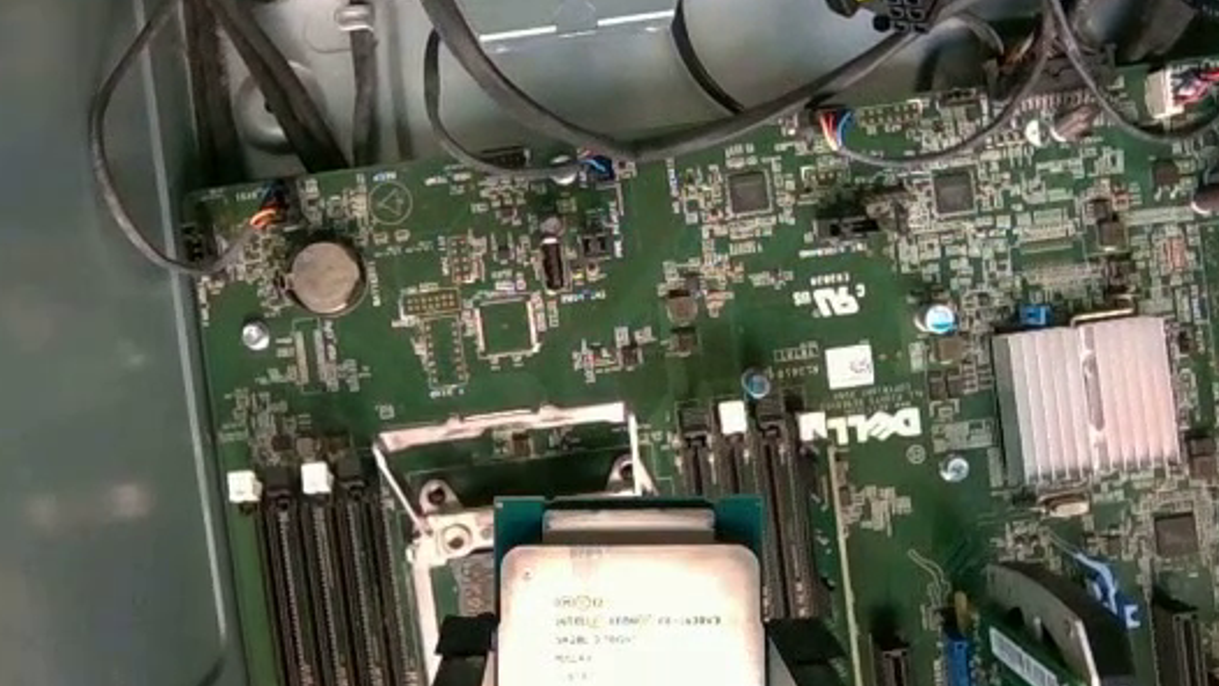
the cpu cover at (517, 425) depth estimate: 26.4 cm
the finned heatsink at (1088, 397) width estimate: 4.8 cm
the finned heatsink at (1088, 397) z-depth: 25.3 cm
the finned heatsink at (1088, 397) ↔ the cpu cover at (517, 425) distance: 16.0 cm
